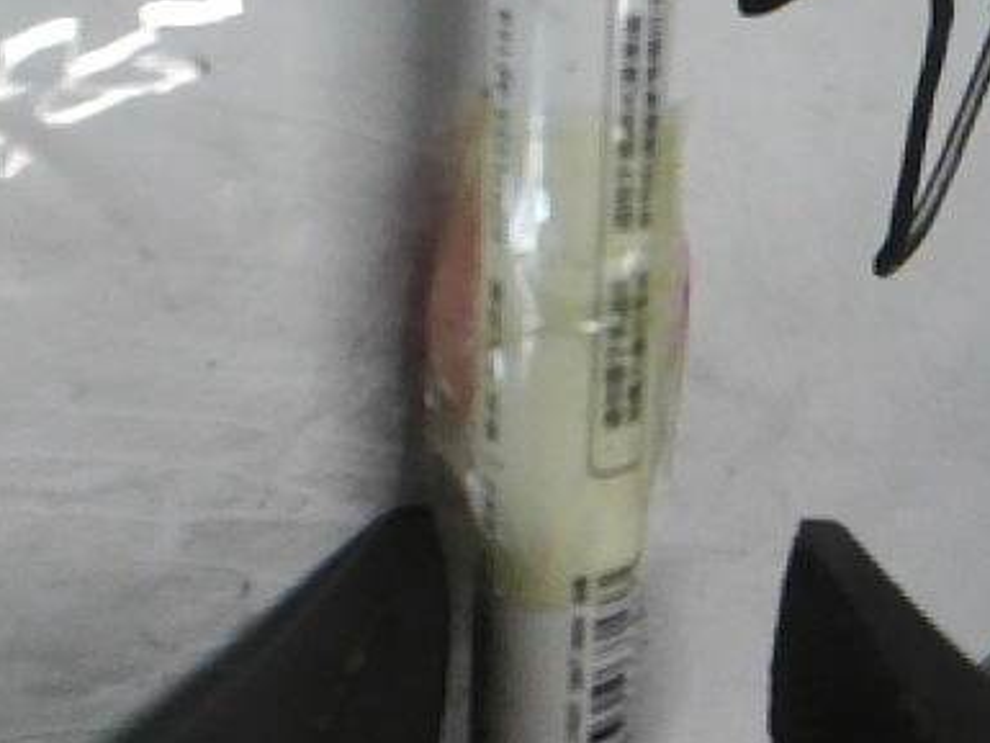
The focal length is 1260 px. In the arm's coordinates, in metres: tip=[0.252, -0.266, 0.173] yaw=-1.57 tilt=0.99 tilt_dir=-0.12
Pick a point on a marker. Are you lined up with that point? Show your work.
Marker: pixel (582, 307)
Spot straight below the gripper: (604, 609)
Gap right in the picture: about -0.008 m
Gap up in the picture: about 0.016 m
Picture right, in the arm's axes = (cos(yaw), sin(yaw)) = (cos(-1.57), sin(-1.57)) = (0.001, -1.000)
Picture up, in the arm's axes = (-sin(yaw), cos(yaw)) = (1.000, 0.001)
Move = gap right * picture right + gap up * picture up = -0.008 * (0.001, -1.000) + 0.016 * (1.000, 0.001) = (0.016, 0.008) m
Target = tip + move = (0.252, -0.266) + (0.016, 0.008) = (0.268, -0.258) m
Length of the move = sqrt(0.016^2 + 0.008^2) = 0.018 m
Lined up (within 0.02 m)? 0.018 < 0.02, so yes
